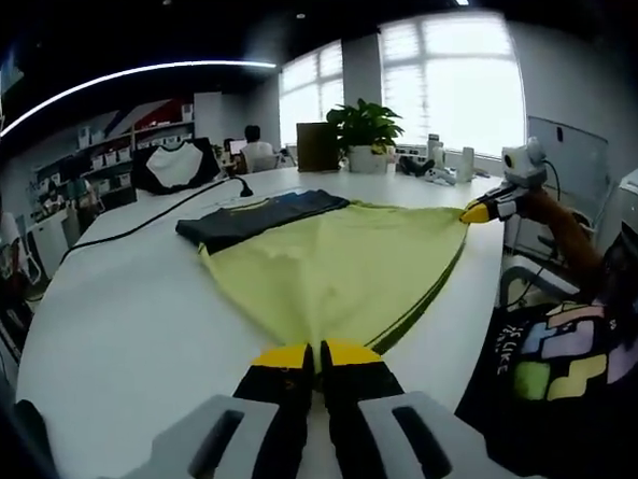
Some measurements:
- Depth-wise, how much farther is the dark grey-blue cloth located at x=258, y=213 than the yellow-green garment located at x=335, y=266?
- 19.1 cm
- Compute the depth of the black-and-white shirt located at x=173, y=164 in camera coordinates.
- 94.3 cm
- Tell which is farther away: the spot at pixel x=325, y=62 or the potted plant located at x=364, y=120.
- The spot at pixel x=325, y=62
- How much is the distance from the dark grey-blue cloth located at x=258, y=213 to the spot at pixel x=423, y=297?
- 32.4 cm
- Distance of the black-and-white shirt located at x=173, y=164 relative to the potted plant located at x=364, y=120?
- 97.4 cm
